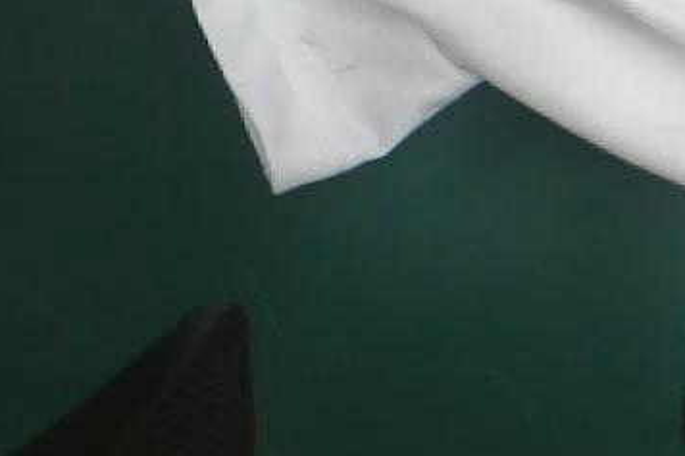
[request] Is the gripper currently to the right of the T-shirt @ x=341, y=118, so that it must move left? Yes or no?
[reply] yes
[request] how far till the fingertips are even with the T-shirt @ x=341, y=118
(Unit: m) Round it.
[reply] 0.11
